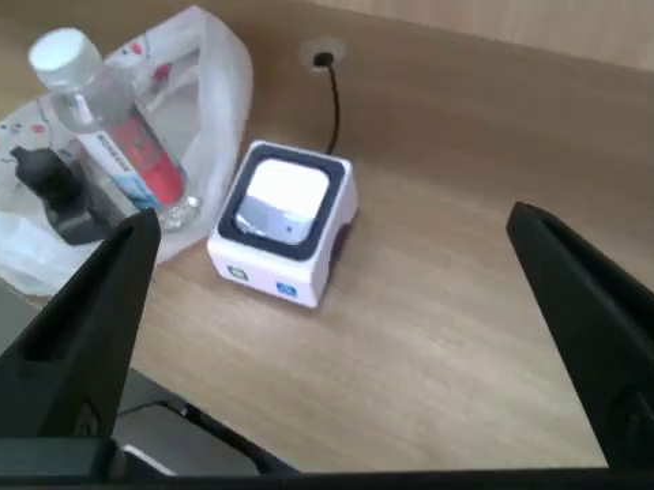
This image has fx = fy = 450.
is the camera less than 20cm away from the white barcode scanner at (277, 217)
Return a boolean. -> False
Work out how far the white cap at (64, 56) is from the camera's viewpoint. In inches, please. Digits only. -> 10.5
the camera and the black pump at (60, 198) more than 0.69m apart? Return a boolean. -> False
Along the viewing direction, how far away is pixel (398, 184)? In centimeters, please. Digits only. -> 44.0
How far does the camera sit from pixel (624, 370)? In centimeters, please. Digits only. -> 8.2
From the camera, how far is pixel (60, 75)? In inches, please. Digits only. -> 10.6
